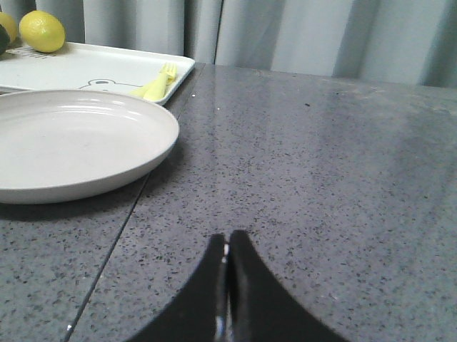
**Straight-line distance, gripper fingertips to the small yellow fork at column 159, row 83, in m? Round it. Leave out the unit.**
0.40

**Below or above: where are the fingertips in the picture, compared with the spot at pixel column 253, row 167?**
below

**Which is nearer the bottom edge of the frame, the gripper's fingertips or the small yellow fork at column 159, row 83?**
the gripper's fingertips

